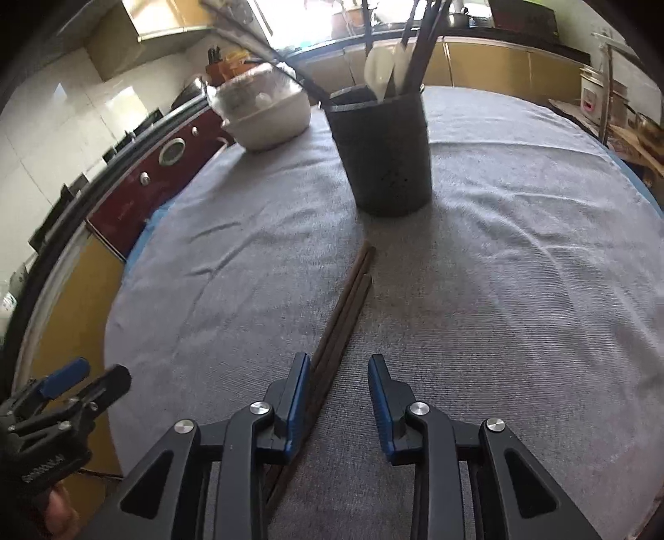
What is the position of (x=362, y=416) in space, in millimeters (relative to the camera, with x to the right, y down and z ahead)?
(14, 69, 130)

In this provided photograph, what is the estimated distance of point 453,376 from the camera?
12.6 cm

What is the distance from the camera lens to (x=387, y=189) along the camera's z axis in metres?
0.18

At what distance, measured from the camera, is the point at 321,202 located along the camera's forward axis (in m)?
0.25

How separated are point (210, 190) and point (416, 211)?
0.36 meters

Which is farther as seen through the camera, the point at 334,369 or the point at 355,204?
the point at 355,204

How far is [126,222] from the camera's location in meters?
0.37

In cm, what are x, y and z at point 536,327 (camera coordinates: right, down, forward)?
(12.3, 2.1, 12.1)

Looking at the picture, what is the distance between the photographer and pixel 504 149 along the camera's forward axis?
222 millimetres

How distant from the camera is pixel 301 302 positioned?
0.19 m

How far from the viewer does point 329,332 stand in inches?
6.45

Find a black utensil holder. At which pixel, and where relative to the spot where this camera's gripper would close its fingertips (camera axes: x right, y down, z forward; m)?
(388, 166), offset (0.037, -0.129, 0.039)

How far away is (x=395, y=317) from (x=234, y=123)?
0.42 meters

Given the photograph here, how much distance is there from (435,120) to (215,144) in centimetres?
64.3

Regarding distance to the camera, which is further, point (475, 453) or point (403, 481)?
point (403, 481)

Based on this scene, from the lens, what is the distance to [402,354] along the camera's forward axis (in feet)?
0.47

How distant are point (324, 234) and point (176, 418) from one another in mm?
205

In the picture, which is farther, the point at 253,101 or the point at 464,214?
the point at 253,101
